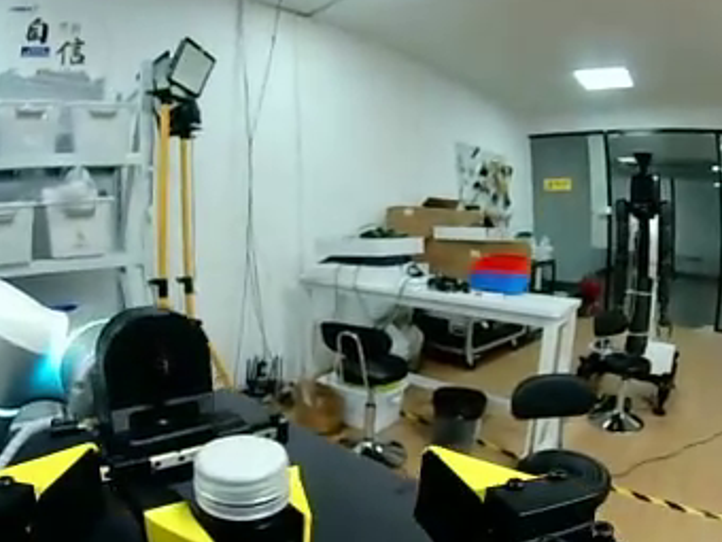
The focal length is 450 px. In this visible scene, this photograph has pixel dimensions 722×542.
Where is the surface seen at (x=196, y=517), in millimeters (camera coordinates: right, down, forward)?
(-61, 97, 148)

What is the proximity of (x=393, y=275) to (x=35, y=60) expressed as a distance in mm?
2049

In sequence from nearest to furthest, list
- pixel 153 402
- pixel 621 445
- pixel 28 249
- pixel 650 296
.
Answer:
pixel 153 402
pixel 28 249
pixel 621 445
pixel 650 296

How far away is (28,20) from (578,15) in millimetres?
3243

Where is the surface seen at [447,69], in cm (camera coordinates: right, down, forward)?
(83.3, -178.7, 367.7)

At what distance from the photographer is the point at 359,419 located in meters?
2.087

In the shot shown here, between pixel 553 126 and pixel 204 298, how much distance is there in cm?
442.9

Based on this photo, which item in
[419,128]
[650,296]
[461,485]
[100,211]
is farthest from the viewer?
[419,128]

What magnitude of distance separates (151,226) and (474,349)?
7.508 feet

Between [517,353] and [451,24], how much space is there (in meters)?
2.509

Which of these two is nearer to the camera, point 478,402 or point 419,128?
point 478,402

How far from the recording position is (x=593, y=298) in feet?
14.753

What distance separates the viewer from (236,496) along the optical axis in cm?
14.2

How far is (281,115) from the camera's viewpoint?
257.2cm

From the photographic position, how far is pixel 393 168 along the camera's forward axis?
3297 mm

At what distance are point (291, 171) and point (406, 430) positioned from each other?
5.330ft

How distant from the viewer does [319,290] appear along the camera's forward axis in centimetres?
268.8

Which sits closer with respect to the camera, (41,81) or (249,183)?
(41,81)

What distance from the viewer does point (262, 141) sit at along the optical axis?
97.98 inches

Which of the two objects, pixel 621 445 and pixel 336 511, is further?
pixel 621 445

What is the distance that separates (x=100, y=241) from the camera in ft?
4.937

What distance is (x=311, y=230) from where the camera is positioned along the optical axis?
278.9 centimetres

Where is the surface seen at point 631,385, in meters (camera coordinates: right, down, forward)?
(1.863, 0.696, 2.539)
